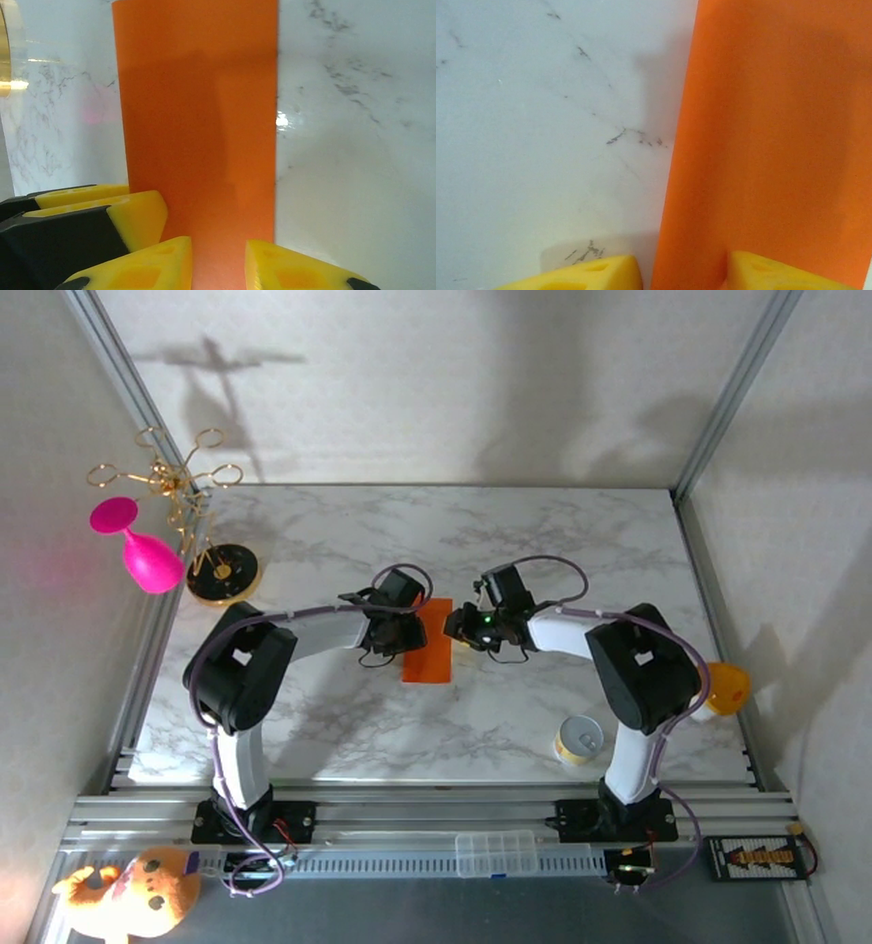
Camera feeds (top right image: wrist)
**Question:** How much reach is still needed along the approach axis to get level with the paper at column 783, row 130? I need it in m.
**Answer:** 0.019 m

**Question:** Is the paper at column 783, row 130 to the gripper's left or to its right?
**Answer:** right

